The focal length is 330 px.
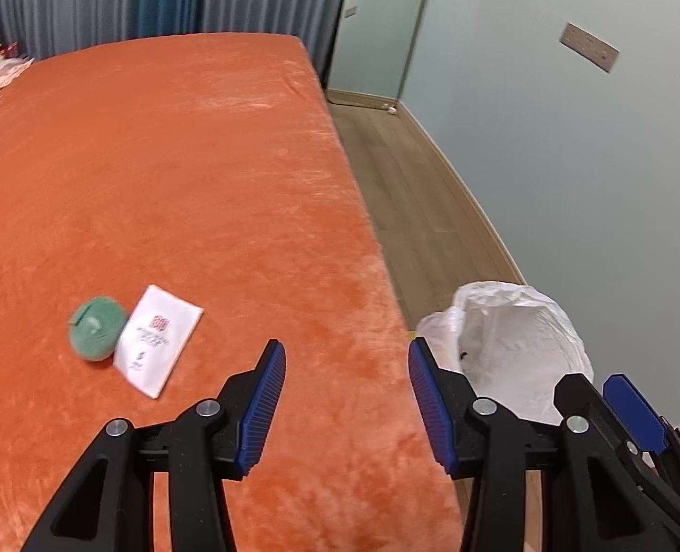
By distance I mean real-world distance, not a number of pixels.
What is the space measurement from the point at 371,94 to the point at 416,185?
930 millimetres

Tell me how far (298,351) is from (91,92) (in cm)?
92.5

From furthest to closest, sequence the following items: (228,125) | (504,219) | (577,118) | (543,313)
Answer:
(504,219)
(577,118)
(228,125)
(543,313)

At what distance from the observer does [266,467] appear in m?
0.25

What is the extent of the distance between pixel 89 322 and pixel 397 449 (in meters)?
0.34

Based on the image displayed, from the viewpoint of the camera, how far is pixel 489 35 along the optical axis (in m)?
1.05

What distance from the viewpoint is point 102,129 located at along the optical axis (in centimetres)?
50.2

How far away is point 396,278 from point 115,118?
0.95 metres

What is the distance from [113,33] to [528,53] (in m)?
2.16

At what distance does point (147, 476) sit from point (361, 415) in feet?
0.85

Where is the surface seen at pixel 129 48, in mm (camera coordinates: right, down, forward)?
(-862, -906, 858)

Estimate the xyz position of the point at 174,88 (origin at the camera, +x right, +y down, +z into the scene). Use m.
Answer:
(-0.427, -0.474, 0.649)

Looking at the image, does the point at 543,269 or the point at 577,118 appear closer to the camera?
the point at 577,118

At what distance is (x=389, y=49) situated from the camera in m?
1.68

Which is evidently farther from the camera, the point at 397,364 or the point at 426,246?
the point at 426,246

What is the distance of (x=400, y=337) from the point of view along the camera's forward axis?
37.5 centimetres

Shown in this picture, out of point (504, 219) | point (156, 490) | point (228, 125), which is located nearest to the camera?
point (156, 490)

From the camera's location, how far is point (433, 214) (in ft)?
4.38

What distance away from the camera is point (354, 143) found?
5.150 ft

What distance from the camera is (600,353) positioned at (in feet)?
2.54

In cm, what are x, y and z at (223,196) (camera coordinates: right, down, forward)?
(-17.2, -11.6, 44.6)

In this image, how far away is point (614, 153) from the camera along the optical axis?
0.67 m
